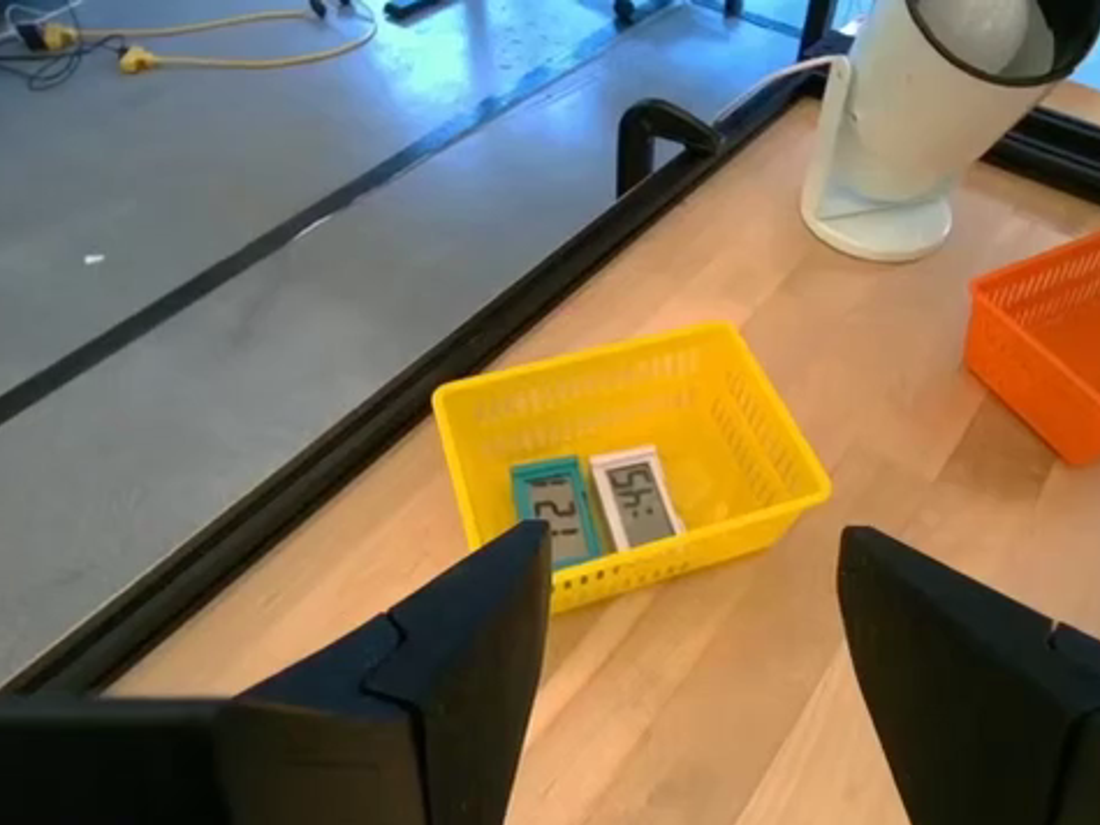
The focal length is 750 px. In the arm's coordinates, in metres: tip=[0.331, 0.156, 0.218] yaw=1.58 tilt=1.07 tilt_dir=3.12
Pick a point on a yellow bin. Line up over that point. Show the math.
Yellow bin: at (719, 462)
Spot straight below the gripper: below the picture
Offset right in the picture ≈ 0.052 m
Offset up in the picture ≈ 0.187 m
Picture right, in the arm's axes = (cos(yaw), sin(yaw)) = (cos(1.58), sin(1.58)) = (-0.009, 1.000)
Picture up, in the arm's axes = (-sin(yaw), cos(yaw)) = (-1.000, -0.009)
Move = offset right * picture right + offset up * picture up = 0.052 * (-0.009, 1.000) + 0.187 * (-1.000, -0.009) = (-0.187, 0.050) m
Target = tip + move = (0.331, 0.156) + (-0.187, 0.050) = (0.144, 0.206) m
Distance to move = sqrt((-0.187)^2 + 0.050^2) = 0.194 m
Already lined up (within 0.02 m)? 0.194 >= 0.02, so no
